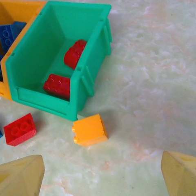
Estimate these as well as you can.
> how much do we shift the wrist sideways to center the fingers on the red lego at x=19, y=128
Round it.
It comes to 13 cm to the left.
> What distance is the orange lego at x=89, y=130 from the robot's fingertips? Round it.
Close to 12 cm.
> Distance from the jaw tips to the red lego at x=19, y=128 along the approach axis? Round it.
Looks like 14 cm.
